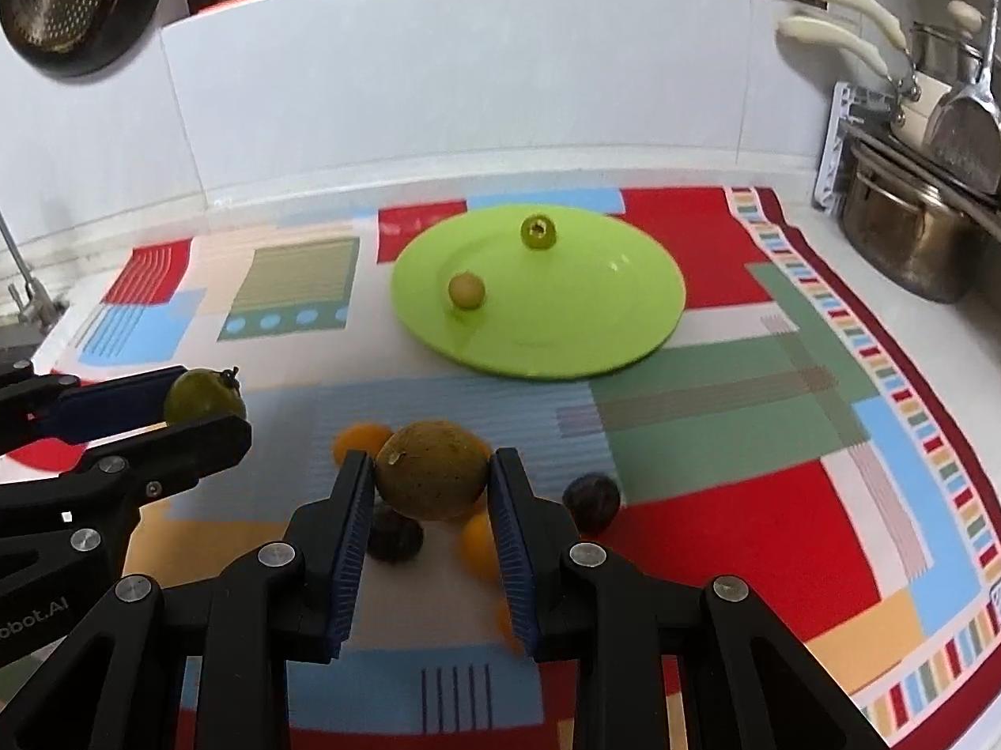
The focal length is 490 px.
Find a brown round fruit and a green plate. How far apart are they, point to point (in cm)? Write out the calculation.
Brown round fruit: pixel (433, 467), depth ≈ 10.8 cm
Green plate: pixel (583, 307), depth ≈ 34.0 cm
Gap in the image plane ≈ 12.0 cm
Depth gap = 34.0 − 10.8 = 23.2 cm
Straight-line distance = √(gap in the image plane² + depth gap²) = √(12.0² + 23.2²) = 26.1 cm
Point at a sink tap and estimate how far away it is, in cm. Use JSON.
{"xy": [38, 310], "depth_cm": 42.7}
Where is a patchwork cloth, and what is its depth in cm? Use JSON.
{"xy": [780, 450], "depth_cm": 22.6}
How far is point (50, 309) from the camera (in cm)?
44.6
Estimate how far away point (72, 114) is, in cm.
39.1
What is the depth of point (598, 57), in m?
0.390
